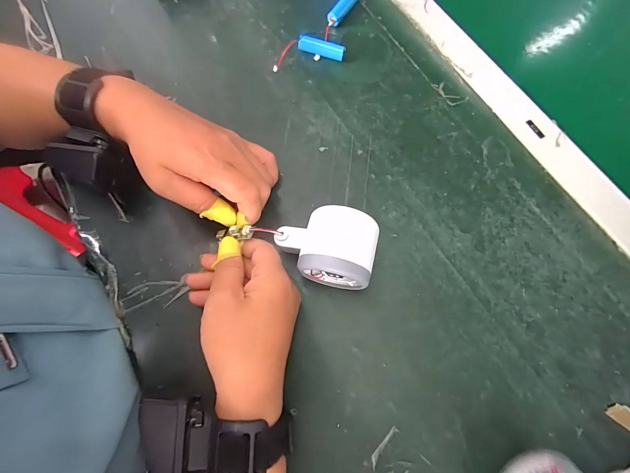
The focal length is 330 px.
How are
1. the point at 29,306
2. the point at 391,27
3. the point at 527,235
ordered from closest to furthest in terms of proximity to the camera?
1. the point at 29,306
2. the point at 527,235
3. the point at 391,27

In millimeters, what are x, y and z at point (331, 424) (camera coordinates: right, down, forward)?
(14, 149, 258)

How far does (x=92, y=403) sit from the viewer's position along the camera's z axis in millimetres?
241

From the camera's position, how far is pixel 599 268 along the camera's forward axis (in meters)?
0.287

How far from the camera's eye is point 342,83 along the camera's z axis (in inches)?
14.09

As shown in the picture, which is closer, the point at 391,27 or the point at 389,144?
the point at 389,144

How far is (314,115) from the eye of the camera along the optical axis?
0.346 meters

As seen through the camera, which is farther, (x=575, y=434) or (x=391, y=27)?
(x=391, y=27)

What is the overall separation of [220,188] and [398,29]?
0.279 m

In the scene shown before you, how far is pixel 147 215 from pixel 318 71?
9.13 inches

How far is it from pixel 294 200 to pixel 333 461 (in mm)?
222

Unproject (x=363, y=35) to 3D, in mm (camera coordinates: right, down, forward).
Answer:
(55, -224, 376)

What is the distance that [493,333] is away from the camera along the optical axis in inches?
10.83

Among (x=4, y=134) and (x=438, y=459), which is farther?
(x=4, y=134)

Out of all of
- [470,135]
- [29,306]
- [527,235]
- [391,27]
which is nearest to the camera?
[29,306]

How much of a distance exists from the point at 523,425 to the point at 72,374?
34.5cm

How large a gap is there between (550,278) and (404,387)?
16.5cm

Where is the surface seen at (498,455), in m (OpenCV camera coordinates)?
(0.141, 0.169, 0.243)

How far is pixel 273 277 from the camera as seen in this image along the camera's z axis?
0.238 metres

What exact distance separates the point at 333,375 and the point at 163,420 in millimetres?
126

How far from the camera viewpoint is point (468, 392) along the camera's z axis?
26.1cm

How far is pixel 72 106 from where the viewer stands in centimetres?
27.4

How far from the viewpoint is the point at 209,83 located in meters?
0.367
